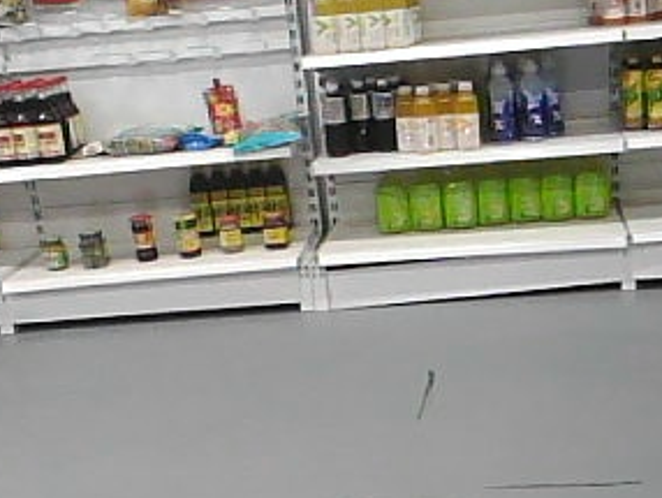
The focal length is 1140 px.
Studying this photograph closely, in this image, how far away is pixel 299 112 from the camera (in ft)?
11.674

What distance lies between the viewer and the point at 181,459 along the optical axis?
240.3 cm

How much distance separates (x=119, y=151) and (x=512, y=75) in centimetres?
115.1

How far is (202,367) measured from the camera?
2936mm

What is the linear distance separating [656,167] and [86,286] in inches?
67.35

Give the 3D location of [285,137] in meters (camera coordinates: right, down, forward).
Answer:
(-0.127, -0.309, 3.237)

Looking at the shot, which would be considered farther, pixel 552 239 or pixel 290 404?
pixel 552 239

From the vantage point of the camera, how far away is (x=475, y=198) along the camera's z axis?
333.8 centimetres

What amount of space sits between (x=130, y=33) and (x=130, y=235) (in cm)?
61.4

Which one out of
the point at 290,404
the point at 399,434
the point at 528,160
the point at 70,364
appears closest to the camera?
the point at 399,434

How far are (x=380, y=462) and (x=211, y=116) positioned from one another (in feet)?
5.118

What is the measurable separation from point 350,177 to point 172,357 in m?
0.884

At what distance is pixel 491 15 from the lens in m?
3.379

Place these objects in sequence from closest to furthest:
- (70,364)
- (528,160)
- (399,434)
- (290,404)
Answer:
(399,434)
(290,404)
(70,364)
(528,160)

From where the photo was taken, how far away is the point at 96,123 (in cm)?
364.5

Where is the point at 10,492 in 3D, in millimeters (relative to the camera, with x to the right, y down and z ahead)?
(-647, 494, 2354)

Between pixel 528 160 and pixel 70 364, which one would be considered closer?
pixel 70 364

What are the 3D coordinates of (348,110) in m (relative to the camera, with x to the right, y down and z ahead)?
(0.048, -0.395, 3.299)

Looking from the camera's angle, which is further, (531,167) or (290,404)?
(531,167)

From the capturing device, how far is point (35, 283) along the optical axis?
11.071ft

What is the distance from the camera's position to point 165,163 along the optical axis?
3289mm

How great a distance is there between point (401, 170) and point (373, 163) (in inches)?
6.81

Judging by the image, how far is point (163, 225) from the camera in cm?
362.9
